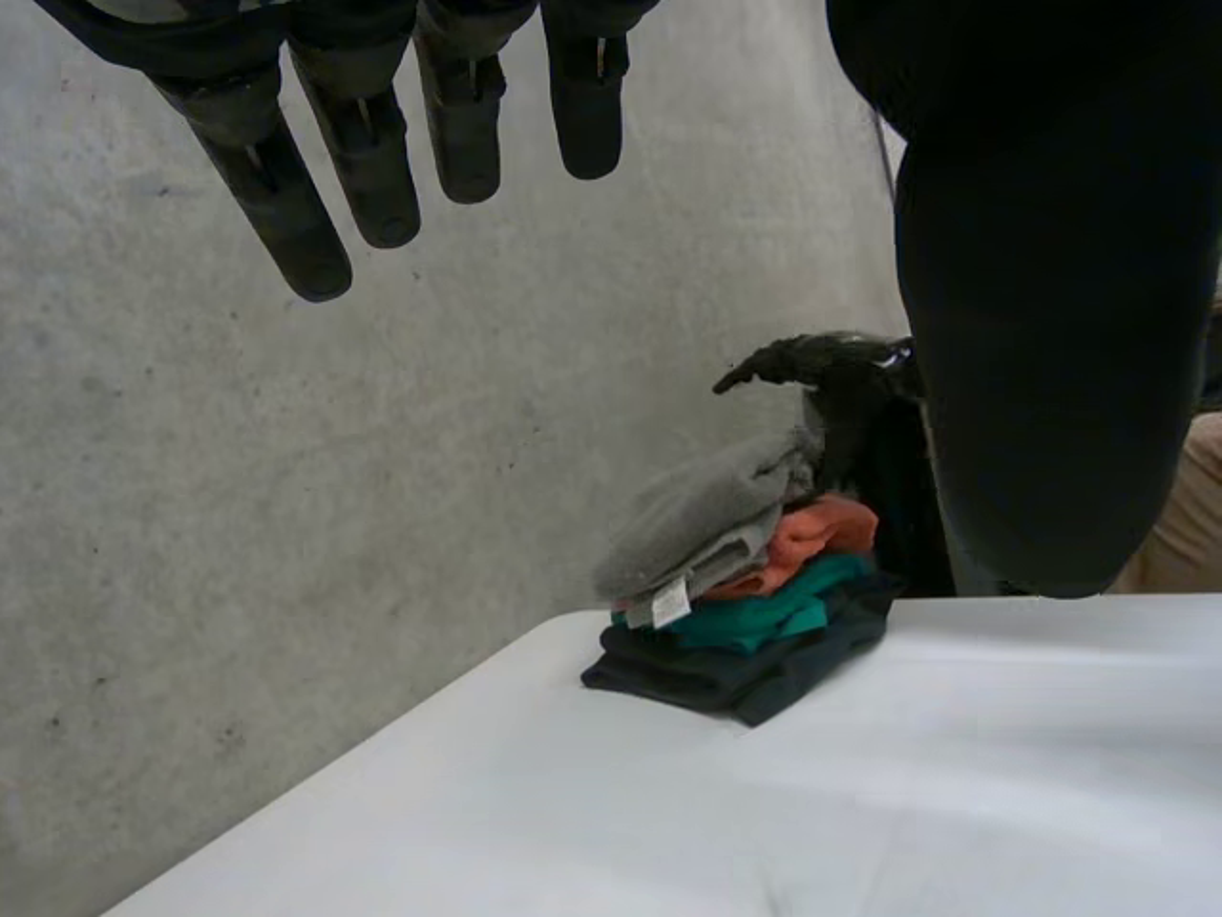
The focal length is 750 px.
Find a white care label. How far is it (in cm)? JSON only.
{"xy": [669, 606], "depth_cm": 61.6}
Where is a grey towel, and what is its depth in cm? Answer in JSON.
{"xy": [701, 524], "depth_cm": 58.3}
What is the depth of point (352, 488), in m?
0.797
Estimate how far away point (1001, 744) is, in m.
0.472
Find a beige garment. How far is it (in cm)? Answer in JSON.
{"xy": [1177, 558], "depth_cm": 115.3}
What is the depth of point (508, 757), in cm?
63.6
